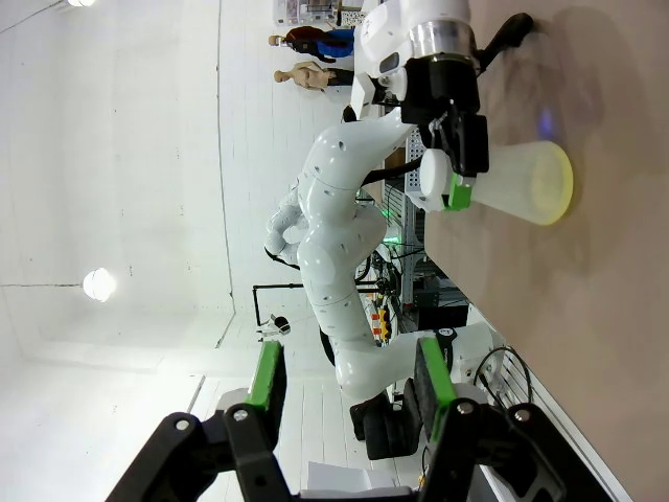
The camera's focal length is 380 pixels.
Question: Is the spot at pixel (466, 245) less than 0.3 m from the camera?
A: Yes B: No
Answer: B

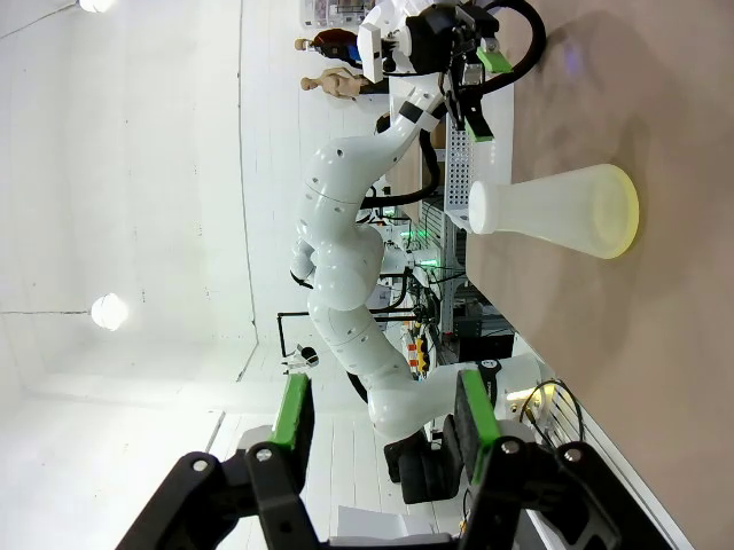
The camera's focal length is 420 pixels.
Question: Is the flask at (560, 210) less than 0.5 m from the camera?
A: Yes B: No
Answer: A

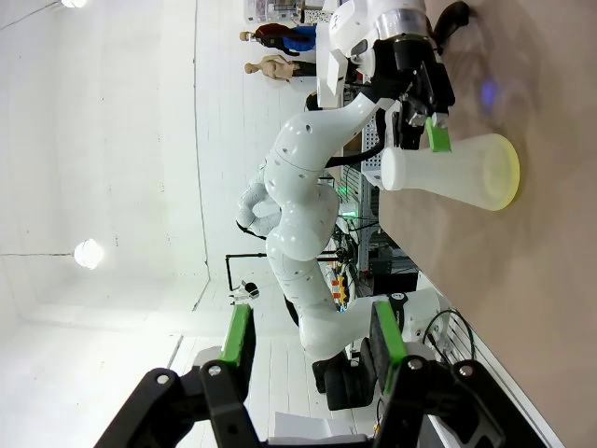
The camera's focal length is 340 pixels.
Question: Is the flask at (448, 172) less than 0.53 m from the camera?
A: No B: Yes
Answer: B

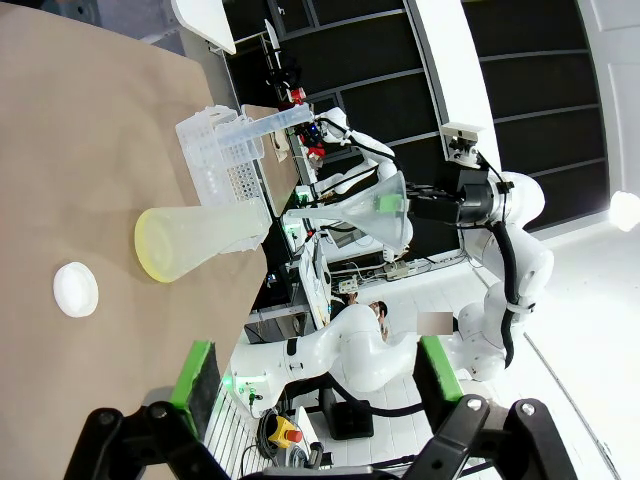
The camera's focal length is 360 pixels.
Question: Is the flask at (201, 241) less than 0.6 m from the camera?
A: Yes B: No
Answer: A

